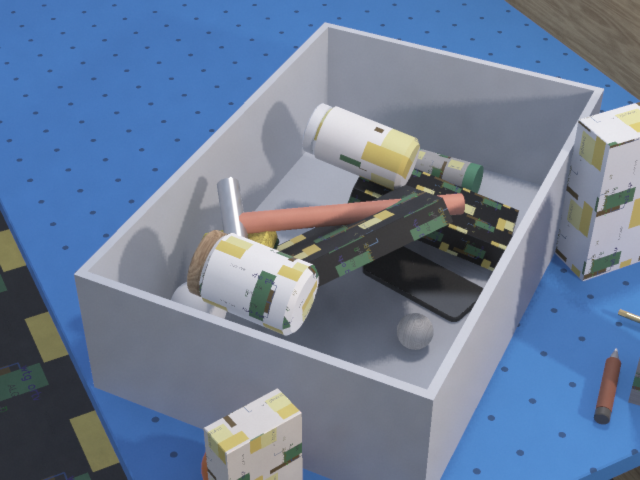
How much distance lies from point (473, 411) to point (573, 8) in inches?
33.35

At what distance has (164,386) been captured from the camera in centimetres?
121.2

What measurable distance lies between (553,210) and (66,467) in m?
1.20

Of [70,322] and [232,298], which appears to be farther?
[70,322]

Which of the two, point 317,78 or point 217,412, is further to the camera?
point 317,78

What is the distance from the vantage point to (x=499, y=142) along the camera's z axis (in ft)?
5.11

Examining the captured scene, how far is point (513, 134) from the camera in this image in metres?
1.54

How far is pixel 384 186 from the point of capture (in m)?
1.41

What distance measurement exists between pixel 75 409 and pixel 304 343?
107.7cm

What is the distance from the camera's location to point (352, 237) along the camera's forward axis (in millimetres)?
1251

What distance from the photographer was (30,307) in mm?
2500

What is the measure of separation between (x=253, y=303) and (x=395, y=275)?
31.1 centimetres

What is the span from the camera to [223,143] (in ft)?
4.52

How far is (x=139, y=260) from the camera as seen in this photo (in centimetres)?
126.6

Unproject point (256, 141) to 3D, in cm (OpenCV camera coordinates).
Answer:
(-8.3, -12.8, 146.3)

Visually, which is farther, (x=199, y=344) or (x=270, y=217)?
(x=270, y=217)

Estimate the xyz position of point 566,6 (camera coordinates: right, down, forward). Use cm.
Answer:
(40.4, -38.2, 184.0)
